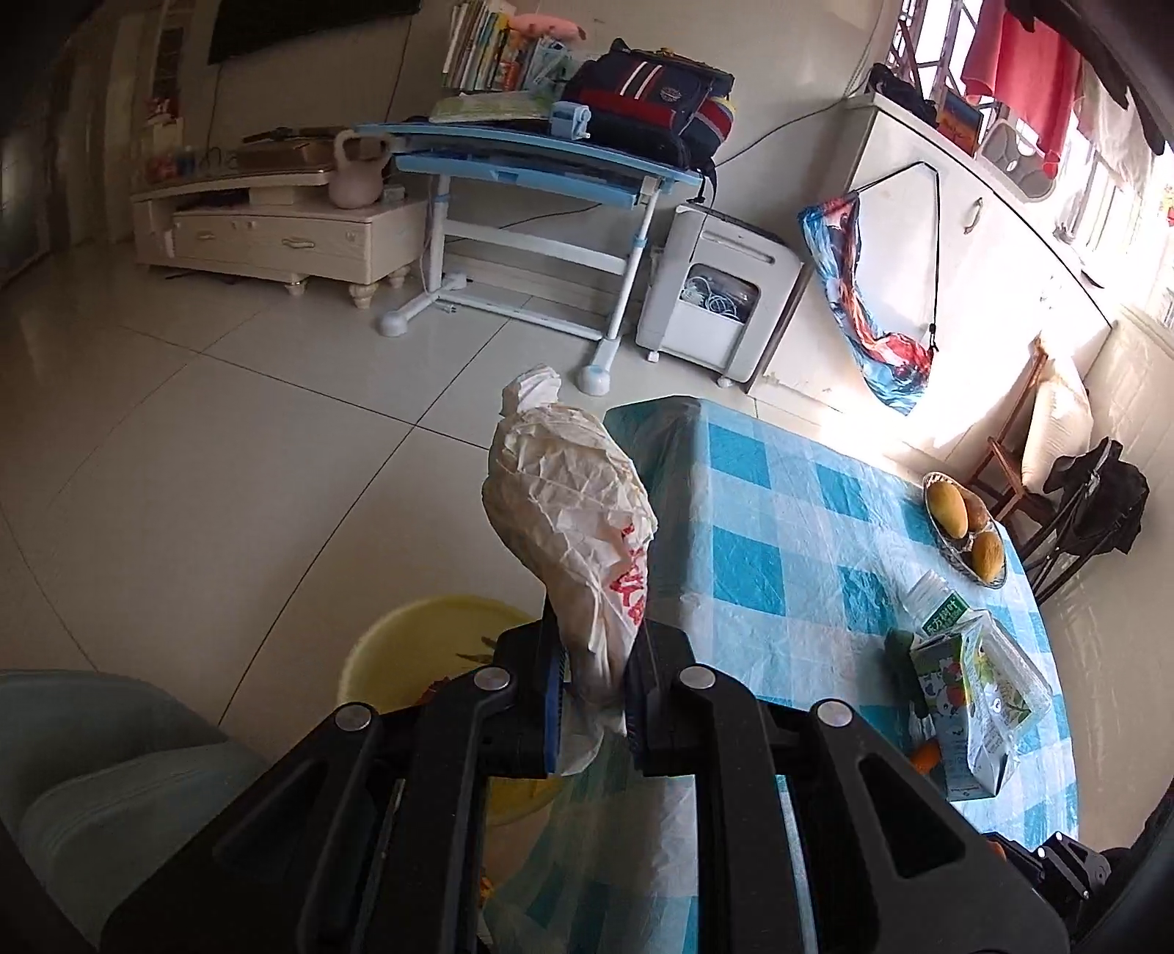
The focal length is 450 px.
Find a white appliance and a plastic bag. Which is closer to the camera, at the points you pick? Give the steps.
White appliance: at (723, 276), depth ≈ 108.0 cm
Plastic bag: at (564, 498), depth ≈ 9.8 cm
Depths: 9.8 < 108.0
Answer: plastic bag
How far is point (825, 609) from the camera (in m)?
0.27
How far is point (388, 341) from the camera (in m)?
1.10
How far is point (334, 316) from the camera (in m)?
1.13
